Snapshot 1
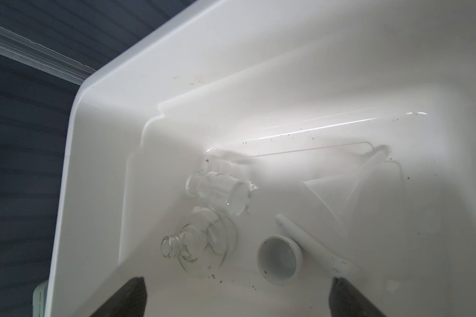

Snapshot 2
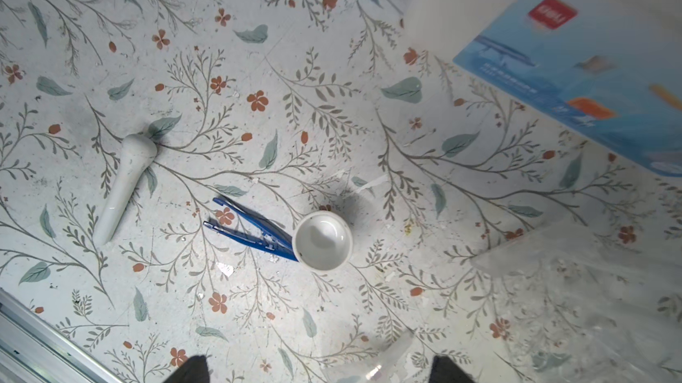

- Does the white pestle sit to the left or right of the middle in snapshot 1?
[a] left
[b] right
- b
